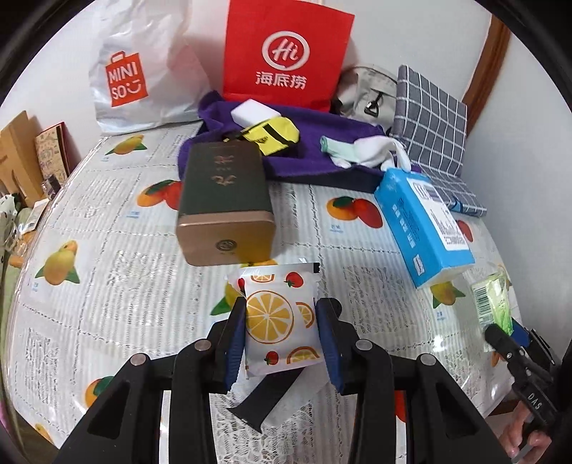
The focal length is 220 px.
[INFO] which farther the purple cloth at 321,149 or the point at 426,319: The purple cloth at 321,149.
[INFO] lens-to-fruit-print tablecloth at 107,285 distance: 16.7 centimetres.
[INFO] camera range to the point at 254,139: 29.3 centimetres.
